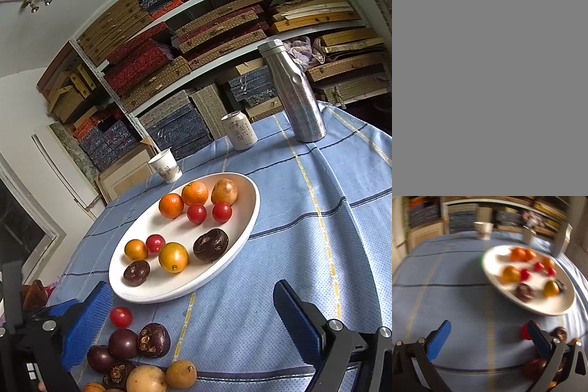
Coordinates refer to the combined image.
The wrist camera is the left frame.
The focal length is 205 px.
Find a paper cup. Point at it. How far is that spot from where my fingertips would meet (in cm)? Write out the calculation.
Where the fingertips would meet: at (195, 282), depth ≈ 12.9 cm
Paper cup: at (166, 166), depth ≈ 53.7 cm
Ahead = object depth − fingertip depth = 53.7 − 12.9 = 40.8 cm
Right of the fingertips ≈ -7.4 cm
Down from the fingertips ≈ -19.7 cm
Distance = √(ahead² + right² + down²) = √(40.8² + (-7.4)² + (-19.7)²) = 45.9 cm
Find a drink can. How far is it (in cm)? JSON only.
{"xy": [239, 131], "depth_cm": 42.6}
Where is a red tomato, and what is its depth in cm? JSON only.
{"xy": [121, 316], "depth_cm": 22.4}
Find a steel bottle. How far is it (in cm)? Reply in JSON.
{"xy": [294, 91], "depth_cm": 27.5}
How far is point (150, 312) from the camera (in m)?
0.24
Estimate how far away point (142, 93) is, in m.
1.13
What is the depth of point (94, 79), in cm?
113.8
